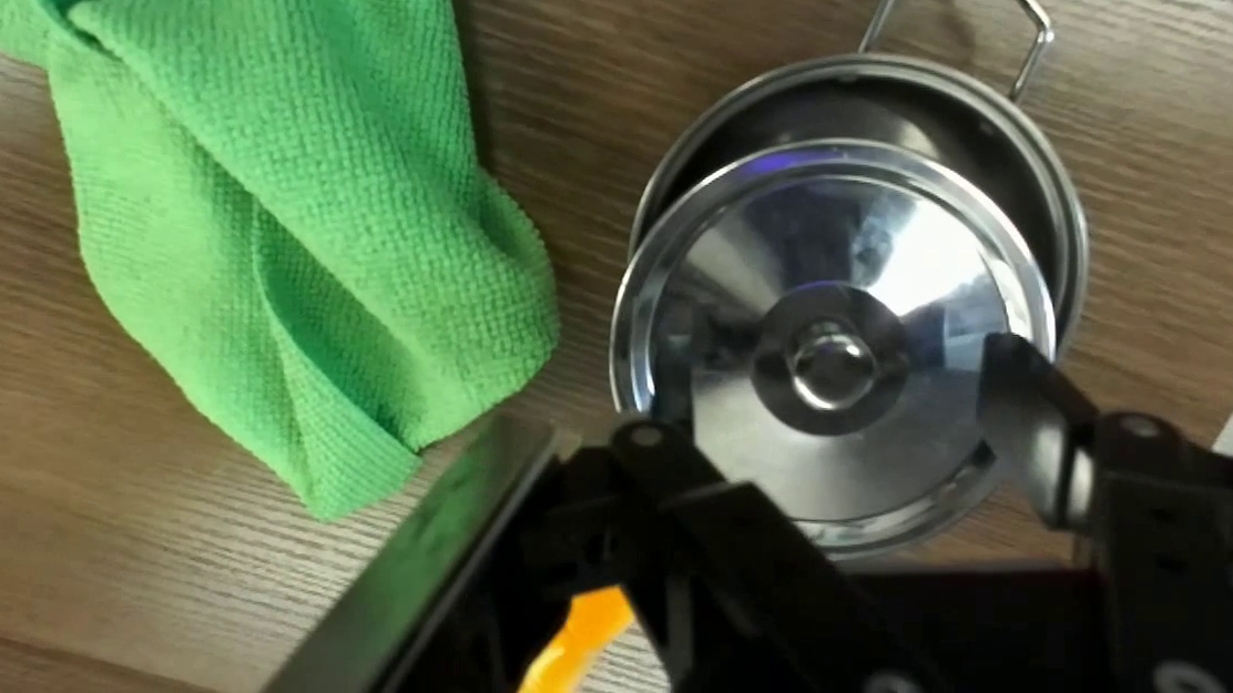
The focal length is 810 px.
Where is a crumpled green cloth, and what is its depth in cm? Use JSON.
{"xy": [288, 194], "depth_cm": 16.4}
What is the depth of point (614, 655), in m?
0.25
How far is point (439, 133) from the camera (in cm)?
19.3
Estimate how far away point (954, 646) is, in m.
0.09
